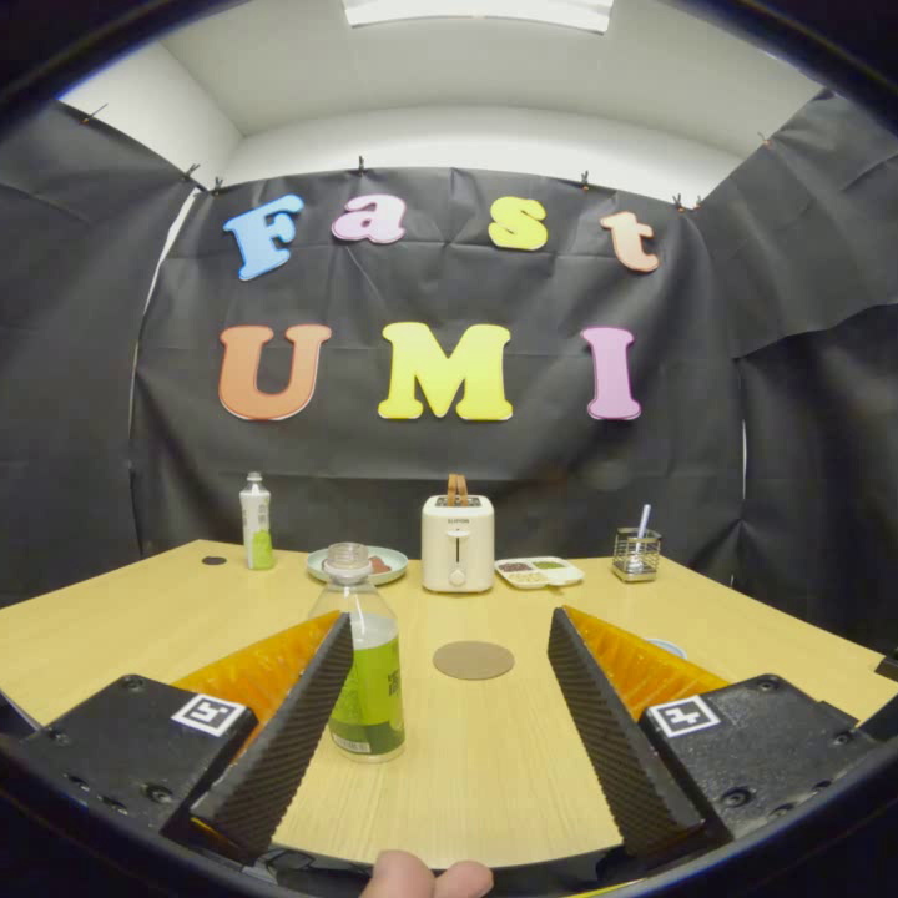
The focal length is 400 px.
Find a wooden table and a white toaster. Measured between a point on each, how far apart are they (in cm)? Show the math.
Wooden table: pixel (149, 622), depth ~ 35.7 cm
White toaster: pixel (458, 543), depth ~ 62.9 cm
Gap in the image plane ~ 41.4 cm
Depth gap = 62.9 - 35.7 = 27.2 cm
Total distance = sqrt(gap in the image plane**2 + depth gap**2) = sqrt(41.4**2 + 27.2**2) = 49.5 cm
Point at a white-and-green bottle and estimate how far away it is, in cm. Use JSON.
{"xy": [256, 523], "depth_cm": 67.5}
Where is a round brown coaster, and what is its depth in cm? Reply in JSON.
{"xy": [472, 660], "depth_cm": 38.9}
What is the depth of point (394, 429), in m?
0.947
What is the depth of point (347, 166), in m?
0.947
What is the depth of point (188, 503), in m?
0.867
